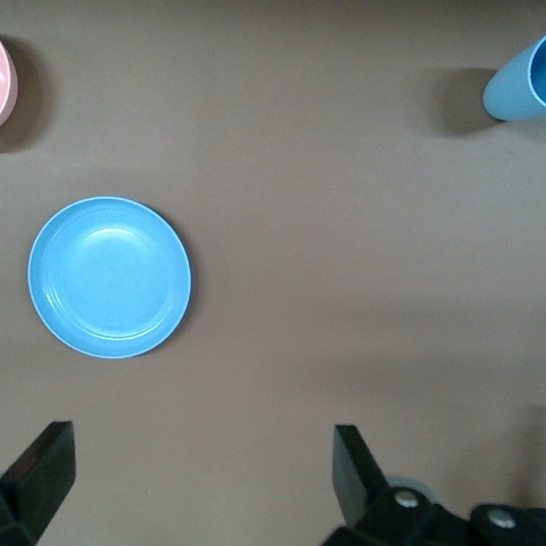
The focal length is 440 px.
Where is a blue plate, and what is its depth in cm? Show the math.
Position in the image: (109, 273)
Edge pixels: (29, 277), (190, 277)
Span in pixels = 190 - 29 = 161 px
Real span ≈ 19.7 cm
Distance from the camera = focal length · real span / span in pixels = 440 · 19.7 / 161 = 53.8 cm
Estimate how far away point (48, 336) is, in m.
0.567
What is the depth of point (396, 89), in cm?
51.3
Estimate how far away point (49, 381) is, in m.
0.576
